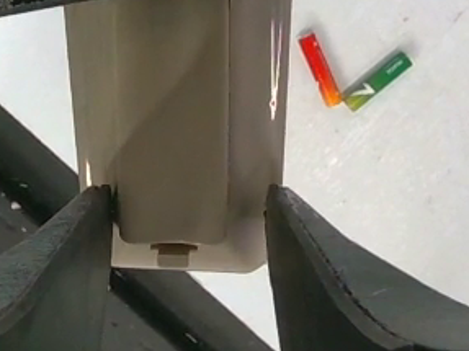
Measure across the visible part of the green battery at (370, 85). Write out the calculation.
Real size ~ 4.3 cm
Opposite edges: (346, 105), (406, 56)
Size in pixels = sqrt((406 - 346)**2 + (105 - 56)**2) = 77 px
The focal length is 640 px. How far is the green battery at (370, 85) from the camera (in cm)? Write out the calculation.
Distance from the camera = focal length * real size / size in pixels = 640 * 4.3 / 77 = 35.7 cm
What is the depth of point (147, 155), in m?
0.142
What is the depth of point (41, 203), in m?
0.407
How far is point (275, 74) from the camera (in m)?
0.142
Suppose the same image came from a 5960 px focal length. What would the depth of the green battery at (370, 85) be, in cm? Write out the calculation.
Distance from the camera = focal length * real size / size in pixels = 5960 * 4.3 / 77 = 332.8 cm
